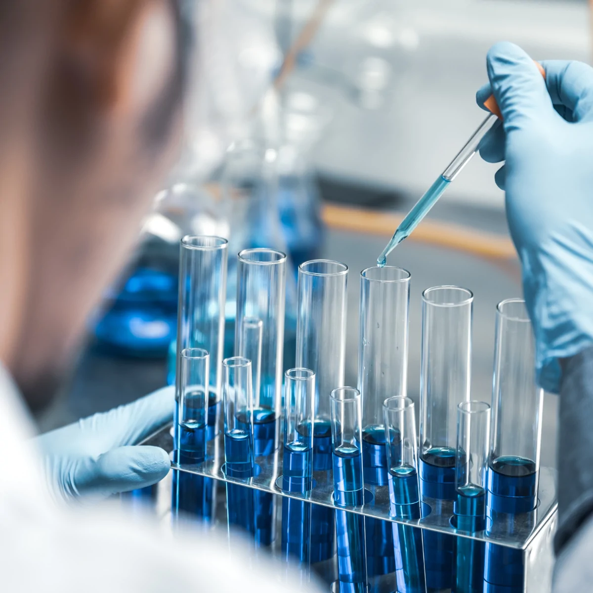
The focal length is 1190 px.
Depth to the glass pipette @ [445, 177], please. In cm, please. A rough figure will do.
About 59 cm.
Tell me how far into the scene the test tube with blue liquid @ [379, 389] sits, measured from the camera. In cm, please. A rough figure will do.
About 57 cm.
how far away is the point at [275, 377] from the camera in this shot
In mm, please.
About 603 mm.
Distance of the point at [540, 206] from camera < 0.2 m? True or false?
False.
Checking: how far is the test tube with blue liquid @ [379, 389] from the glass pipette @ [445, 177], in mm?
About 111 mm.
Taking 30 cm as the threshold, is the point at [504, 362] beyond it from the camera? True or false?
True.
